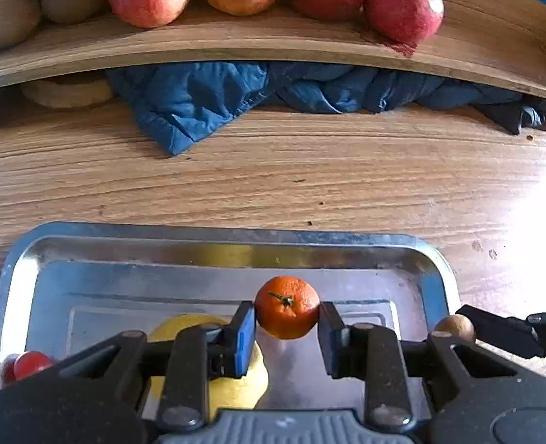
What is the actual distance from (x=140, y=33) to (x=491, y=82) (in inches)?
13.85

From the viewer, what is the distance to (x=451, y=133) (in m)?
0.35

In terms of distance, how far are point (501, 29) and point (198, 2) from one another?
0.40 meters

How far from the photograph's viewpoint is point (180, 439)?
0.05 meters

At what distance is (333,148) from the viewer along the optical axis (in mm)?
305

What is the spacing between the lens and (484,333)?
196mm

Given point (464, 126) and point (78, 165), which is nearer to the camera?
point (78, 165)

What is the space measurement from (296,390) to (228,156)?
182mm

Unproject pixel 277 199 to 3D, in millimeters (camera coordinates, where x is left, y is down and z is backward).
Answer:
(-3, -17, -275)

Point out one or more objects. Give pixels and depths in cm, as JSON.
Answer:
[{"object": "tangerine", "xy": [287, 313], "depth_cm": 14.1}, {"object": "shelf", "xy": [234, 44], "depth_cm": 24.1}, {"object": "tray", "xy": [205, 245], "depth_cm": 23.3}]

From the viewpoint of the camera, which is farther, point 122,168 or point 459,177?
point 459,177

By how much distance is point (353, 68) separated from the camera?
0.30m

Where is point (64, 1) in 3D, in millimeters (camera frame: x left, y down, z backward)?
(159, -165, -198)

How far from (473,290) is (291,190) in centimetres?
18.6

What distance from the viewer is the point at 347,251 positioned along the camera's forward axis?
0.26 meters

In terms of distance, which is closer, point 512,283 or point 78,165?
point 78,165

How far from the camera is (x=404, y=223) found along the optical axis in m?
0.29

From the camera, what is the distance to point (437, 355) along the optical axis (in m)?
0.08
